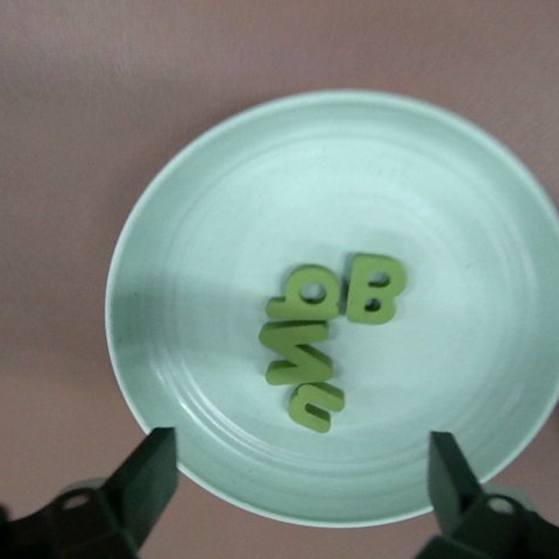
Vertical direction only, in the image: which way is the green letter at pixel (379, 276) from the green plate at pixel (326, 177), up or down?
down

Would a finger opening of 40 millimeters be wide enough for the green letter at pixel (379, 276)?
yes

